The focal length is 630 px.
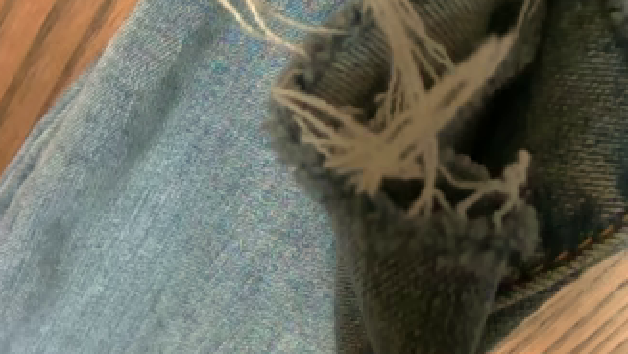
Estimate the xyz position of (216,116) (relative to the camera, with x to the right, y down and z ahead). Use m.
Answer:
(-0.026, -0.017, 0.178)

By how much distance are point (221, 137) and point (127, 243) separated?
0.153 ft

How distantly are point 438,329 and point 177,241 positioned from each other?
0.410 ft

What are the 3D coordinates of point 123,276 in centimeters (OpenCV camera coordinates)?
(-5.6, 3.0, 20.3)

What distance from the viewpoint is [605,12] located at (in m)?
0.118

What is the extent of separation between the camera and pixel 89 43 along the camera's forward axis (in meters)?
0.179

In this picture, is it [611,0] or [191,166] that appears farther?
[191,166]

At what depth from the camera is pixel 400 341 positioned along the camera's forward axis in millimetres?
83

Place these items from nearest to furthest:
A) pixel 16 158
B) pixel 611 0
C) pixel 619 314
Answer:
1. pixel 611 0
2. pixel 619 314
3. pixel 16 158

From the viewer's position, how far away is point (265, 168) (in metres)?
0.181

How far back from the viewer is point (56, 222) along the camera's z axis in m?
0.202

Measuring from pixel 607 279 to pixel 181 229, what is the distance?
125 mm

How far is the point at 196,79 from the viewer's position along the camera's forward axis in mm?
176

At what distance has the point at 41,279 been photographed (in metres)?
0.211

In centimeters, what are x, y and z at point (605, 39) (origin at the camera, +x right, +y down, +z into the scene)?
(5.9, -2.8, 11.8)

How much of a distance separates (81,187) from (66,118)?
0.84 inches

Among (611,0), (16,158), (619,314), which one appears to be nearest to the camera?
(611,0)

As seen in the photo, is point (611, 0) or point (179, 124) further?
point (179, 124)

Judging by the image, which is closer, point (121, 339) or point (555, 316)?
point (555, 316)

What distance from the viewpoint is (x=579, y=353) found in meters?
0.179

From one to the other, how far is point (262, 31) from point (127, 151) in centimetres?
5.5

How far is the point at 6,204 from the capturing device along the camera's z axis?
8.02 inches
